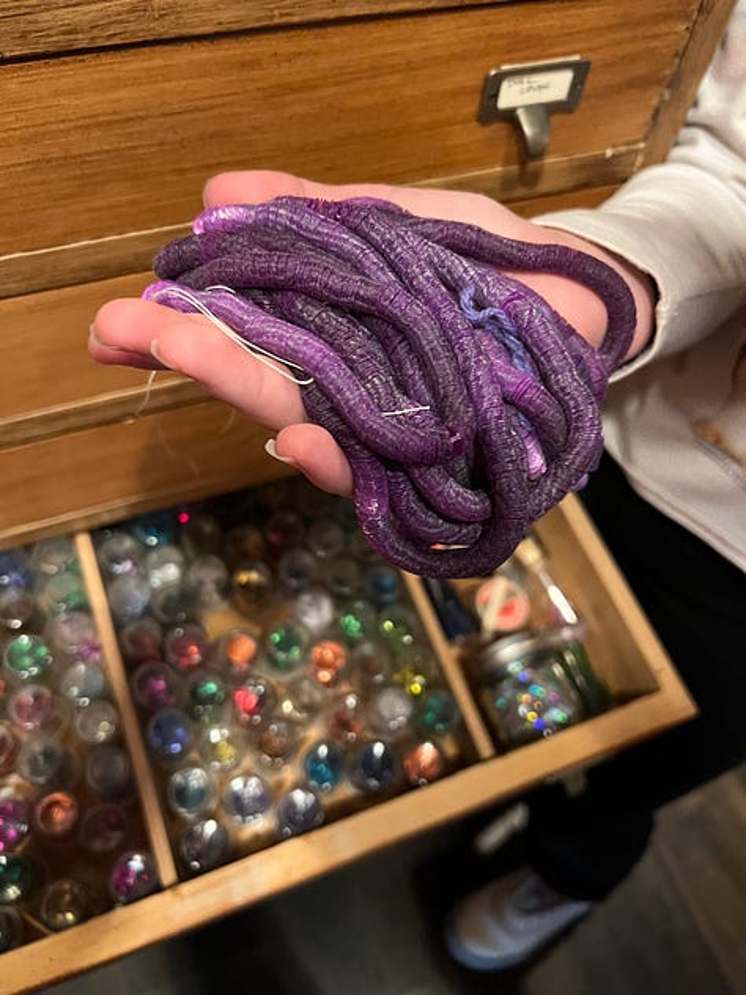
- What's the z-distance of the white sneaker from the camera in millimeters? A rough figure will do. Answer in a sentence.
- The distance from the camera to the white sneaker is 955 mm.
